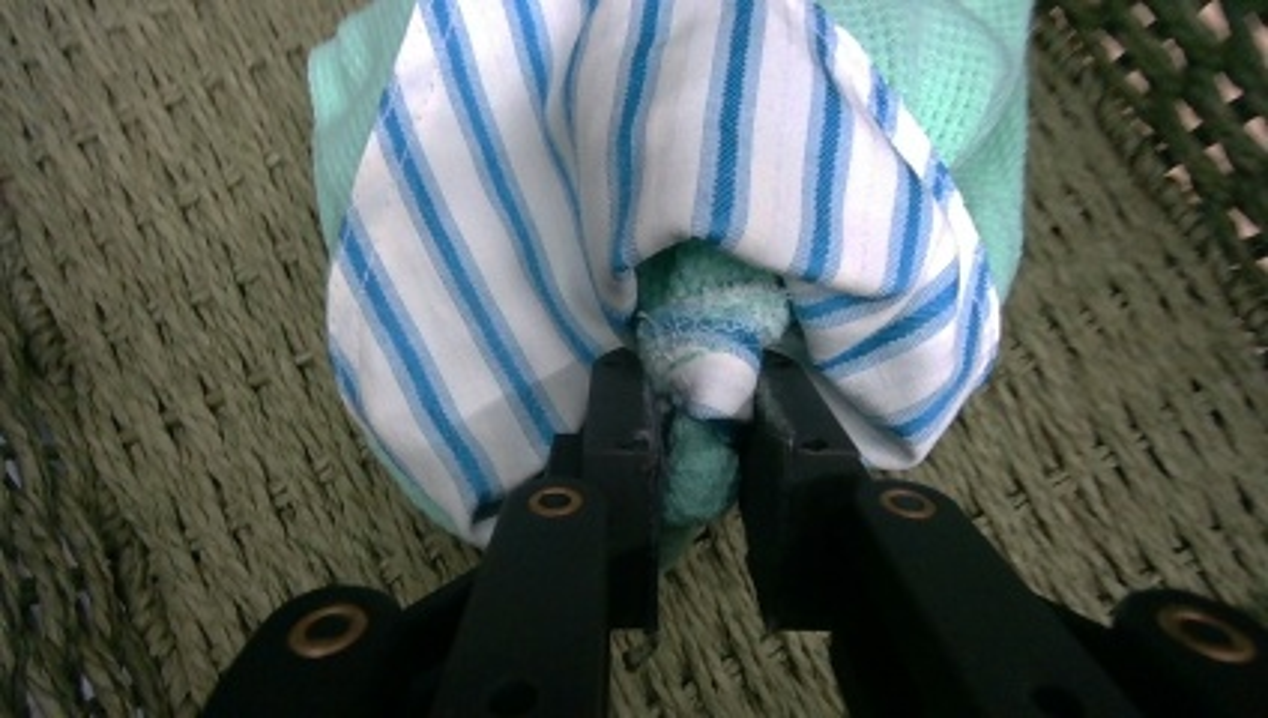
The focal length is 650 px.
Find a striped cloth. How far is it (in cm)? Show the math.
Pixel: (605, 130)
Edge pixels: (329, 294), (953, 181)
Span in the image = sqrt((953 - 329)**2 + (294 - 181)**2) = 634 px
Actual span ~ 9.0 cm
Depth = focal length * actual span / span in the image = 650 * 9.0 / 634 = 9.2 cm
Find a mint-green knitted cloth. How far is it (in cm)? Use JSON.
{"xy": [943, 46], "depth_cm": 9.0}
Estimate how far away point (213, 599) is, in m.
0.141
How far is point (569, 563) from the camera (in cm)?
6.2
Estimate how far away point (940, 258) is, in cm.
8.4
